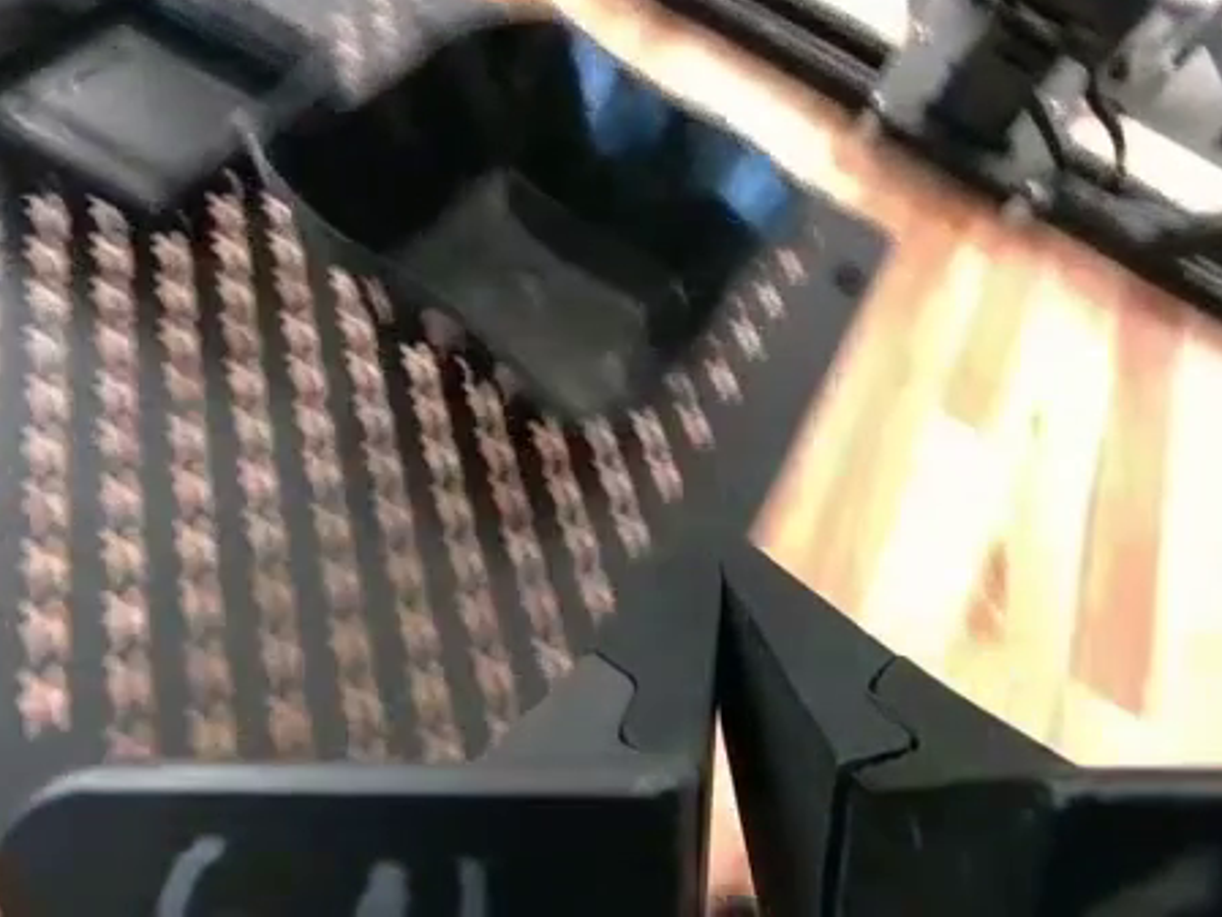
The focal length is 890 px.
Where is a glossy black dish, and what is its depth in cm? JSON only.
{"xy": [534, 194], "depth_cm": 20.8}
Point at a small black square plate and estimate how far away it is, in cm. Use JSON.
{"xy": [99, 61], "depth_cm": 19.5}
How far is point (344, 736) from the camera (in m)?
0.14
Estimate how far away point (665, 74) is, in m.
0.52
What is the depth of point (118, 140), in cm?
18.4
